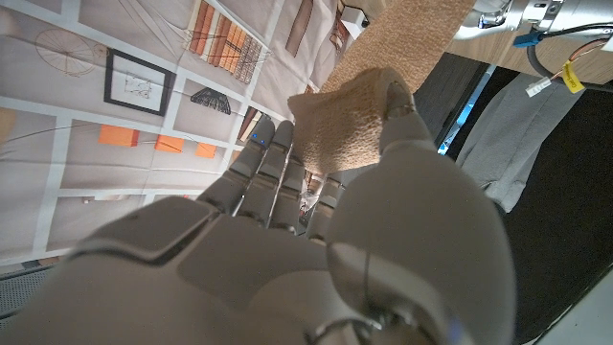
Prompt: For the point at [156, 96] and the point at [208, 122], which is farther from the camera?
Response: the point at [208, 122]

Prompt: closer to camera: the point at [289, 65] or the point at [505, 33]?
Response: the point at [505, 33]

Prompt: Is the point at [132, 17] further back in the scene than the point at [200, 166]? Reply YES or NO.
Response: NO

Prompt: Tell me the distance between the camera and the point at [440, 128]. Roughly is fine.
Response: ~174cm

Prompt: need distance the point at [156, 96] to the point at [440, 128]
Roughly is fine.
Response: ~190cm

